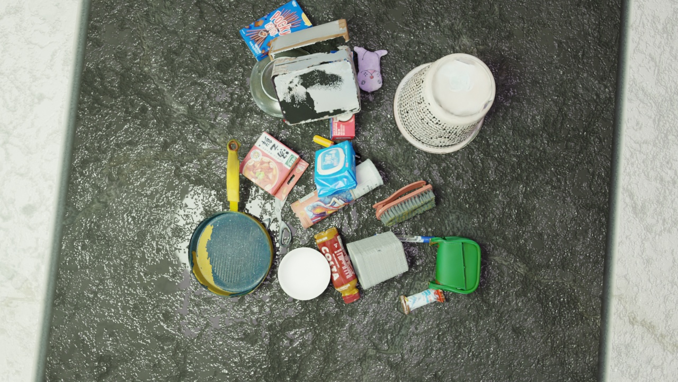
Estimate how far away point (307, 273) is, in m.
1.097
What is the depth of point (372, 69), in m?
1.152
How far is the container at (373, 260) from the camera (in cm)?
111.8
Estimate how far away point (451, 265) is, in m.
1.104
